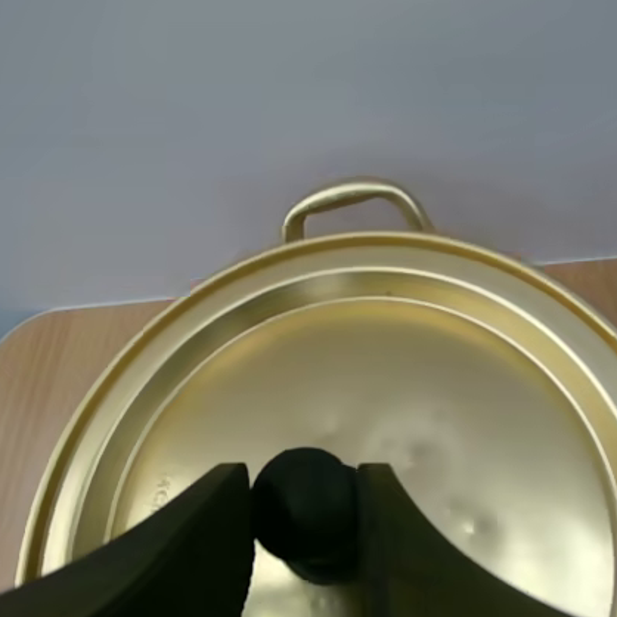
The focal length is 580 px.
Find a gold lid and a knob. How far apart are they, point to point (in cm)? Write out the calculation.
Gold lid: at (474, 433), depth ≈ 16.4 cm
Knob: at (306, 523), depth ≈ 11.6 cm
Offset in the image plane ≈ 4.4 cm
Depth offset = 16.4 - 11.6 = 4.8 cm
Straight-line distance = √(offset in the image plane² + depth offset²) = √(4.4² + 4.8²) = 6.5 cm
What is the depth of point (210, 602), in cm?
9.6
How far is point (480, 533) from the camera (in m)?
0.152
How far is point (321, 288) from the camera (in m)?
0.193
